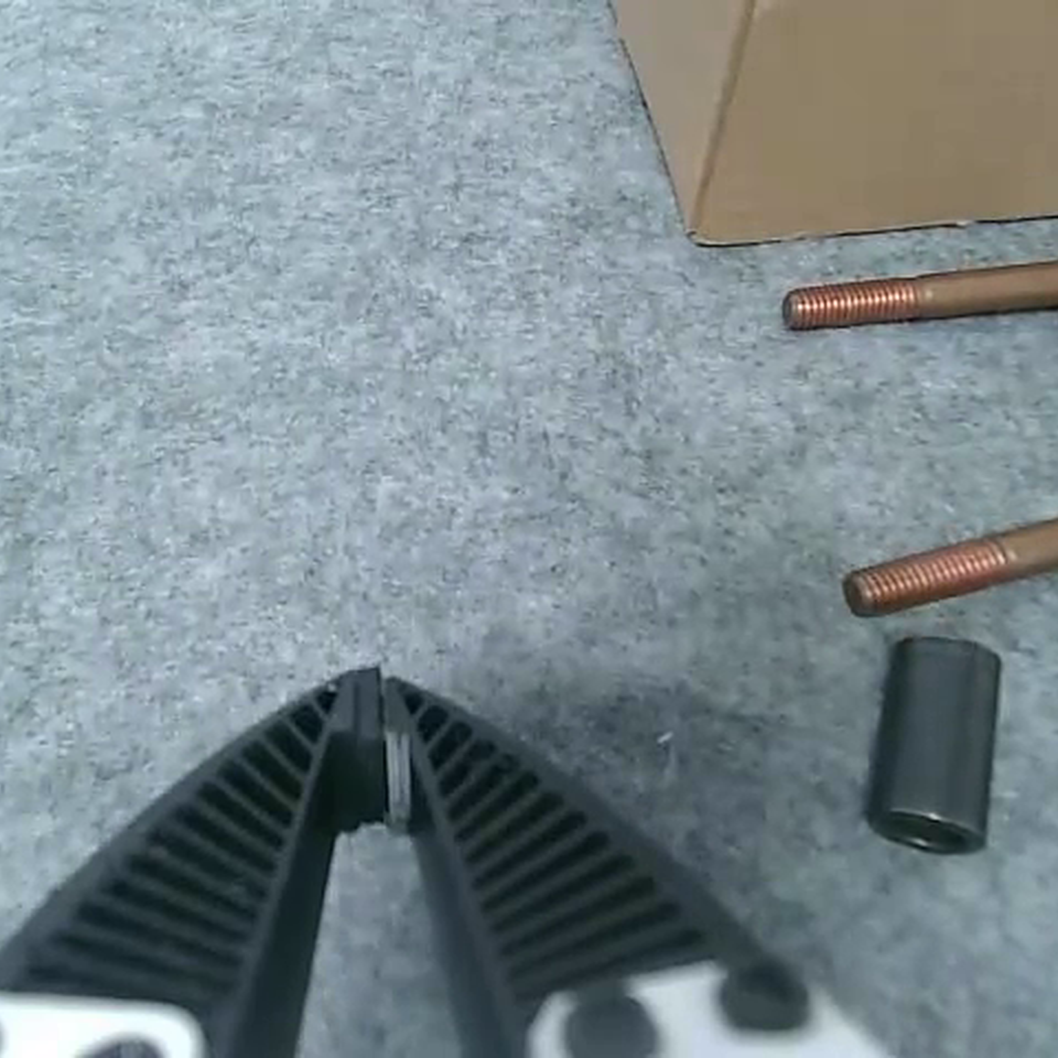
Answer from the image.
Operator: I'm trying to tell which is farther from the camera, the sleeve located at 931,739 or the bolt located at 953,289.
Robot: the bolt
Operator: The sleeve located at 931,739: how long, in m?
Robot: 0.036 m
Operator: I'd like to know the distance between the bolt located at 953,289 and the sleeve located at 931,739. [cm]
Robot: 11.0 cm
